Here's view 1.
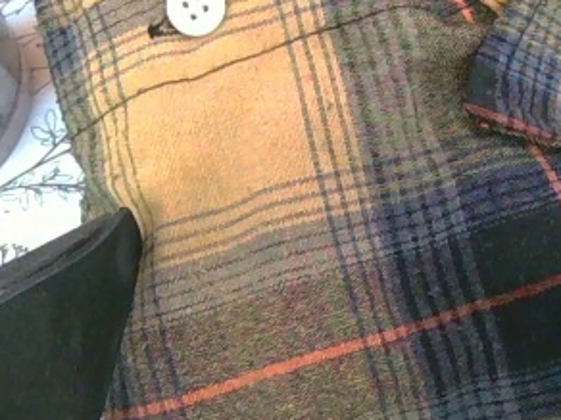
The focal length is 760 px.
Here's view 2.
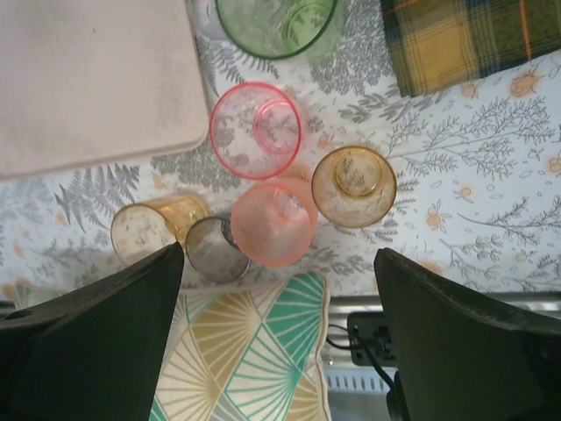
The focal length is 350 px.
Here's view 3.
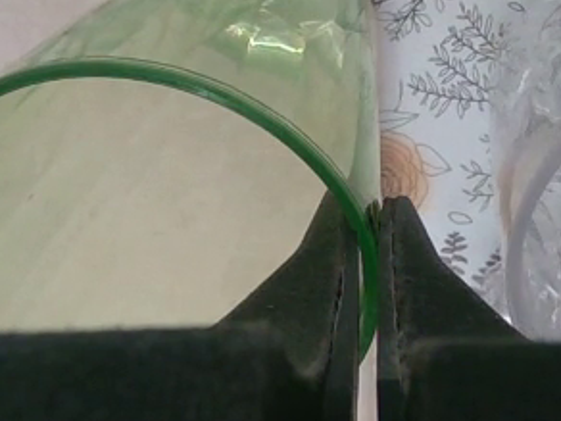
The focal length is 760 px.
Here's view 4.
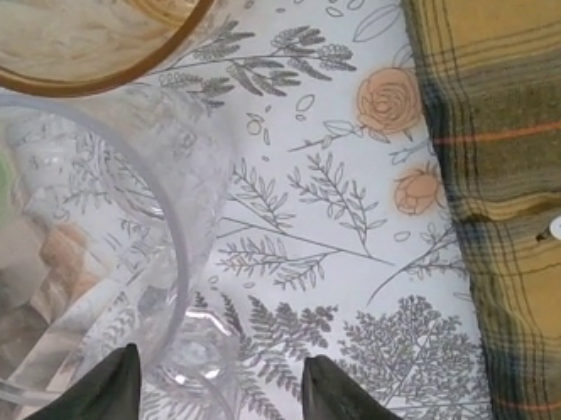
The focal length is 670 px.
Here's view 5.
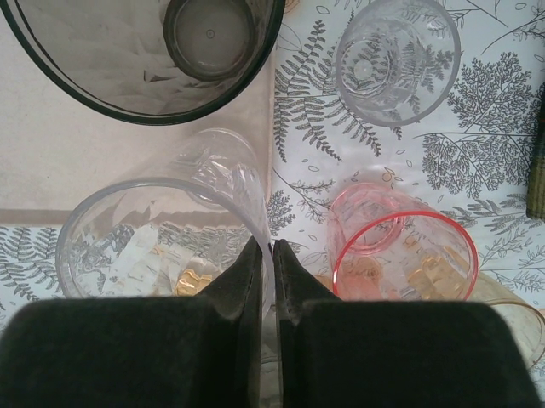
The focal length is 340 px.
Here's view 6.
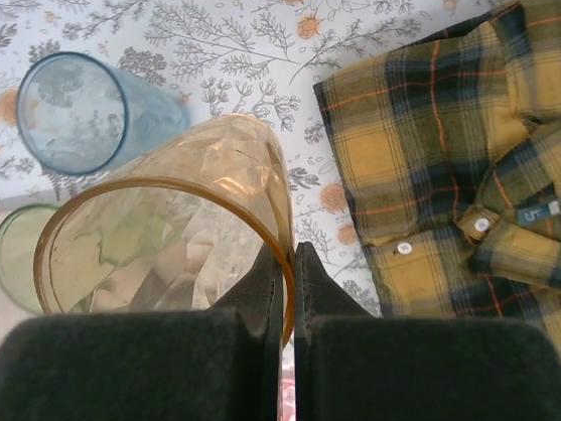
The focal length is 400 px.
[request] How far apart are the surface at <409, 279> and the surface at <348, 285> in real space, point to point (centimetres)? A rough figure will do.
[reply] 7 cm
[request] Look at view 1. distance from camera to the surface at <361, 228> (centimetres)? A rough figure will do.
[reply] 15 cm
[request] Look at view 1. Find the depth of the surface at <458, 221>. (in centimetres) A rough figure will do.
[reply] 15 cm
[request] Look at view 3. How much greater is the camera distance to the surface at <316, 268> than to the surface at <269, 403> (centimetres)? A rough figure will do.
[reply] 6 cm
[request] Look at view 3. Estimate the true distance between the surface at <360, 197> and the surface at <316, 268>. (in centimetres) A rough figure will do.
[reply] 3 cm
